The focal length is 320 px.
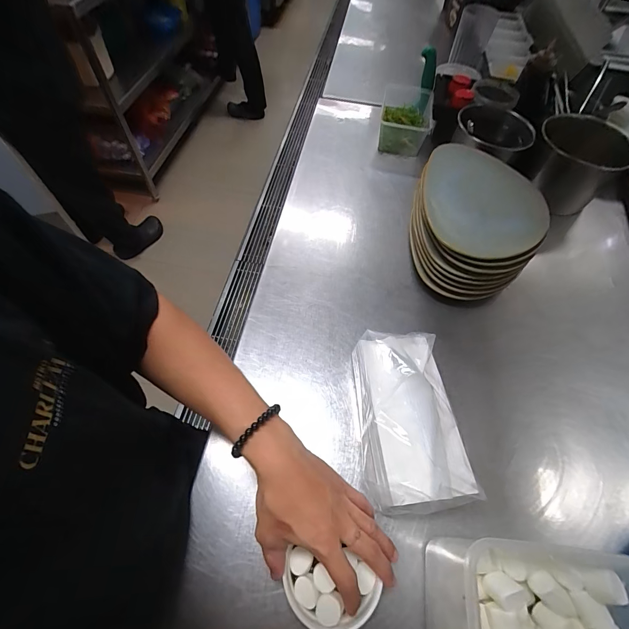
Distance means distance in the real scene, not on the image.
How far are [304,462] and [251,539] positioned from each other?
14.9 centimetres

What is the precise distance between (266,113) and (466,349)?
2.645m

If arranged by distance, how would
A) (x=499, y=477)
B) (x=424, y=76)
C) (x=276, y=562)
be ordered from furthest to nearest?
1. (x=424, y=76)
2. (x=499, y=477)
3. (x=276, y=562)

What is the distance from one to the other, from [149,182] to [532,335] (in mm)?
2044

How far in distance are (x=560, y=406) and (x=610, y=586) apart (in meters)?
0.227

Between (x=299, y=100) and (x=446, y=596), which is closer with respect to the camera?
(x=446, y=596)

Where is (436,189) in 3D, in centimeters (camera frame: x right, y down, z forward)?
(20.3, -20.8, 53.6)

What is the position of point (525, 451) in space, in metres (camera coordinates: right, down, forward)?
(0.289, 0.187, 0.441)

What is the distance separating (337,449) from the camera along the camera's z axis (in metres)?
0.426

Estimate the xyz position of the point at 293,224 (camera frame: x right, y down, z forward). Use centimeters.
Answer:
(-4.3, -18.4, 65.5)

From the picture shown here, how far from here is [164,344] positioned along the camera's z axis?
1.028 feet

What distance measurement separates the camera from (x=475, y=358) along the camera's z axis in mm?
502

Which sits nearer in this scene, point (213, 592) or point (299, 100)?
point (213, 592)

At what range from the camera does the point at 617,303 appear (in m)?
0.591

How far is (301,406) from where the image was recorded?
45.3 centimetres

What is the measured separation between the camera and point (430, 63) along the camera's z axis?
0.736m

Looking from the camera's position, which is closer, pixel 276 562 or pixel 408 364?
pixel 276 562

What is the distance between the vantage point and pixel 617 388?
1.610 ft

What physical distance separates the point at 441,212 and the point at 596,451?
40.9 centimetres

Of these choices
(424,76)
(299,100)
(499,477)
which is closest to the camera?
(499,477)

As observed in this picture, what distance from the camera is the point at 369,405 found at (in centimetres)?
39.6

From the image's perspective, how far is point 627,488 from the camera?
16.87 inches

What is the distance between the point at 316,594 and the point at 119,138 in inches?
84.38
